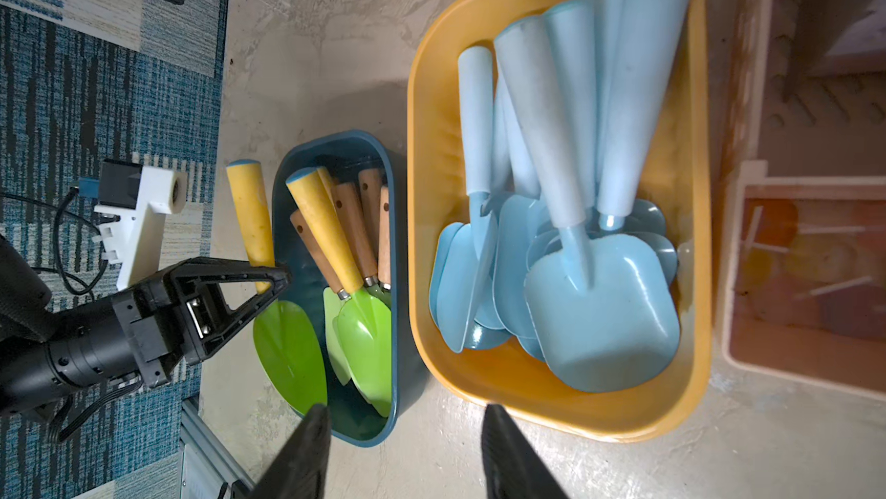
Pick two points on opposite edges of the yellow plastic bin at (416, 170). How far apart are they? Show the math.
Physical size ≈ 16.4 cm
Edge pixels: (408, 189), (708, 184)
Apparent size = √((708 - 408)² + (189 - 184)²) = 300 px
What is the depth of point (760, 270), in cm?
17.9
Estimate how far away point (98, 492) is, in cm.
59.0
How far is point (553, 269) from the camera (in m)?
0.206
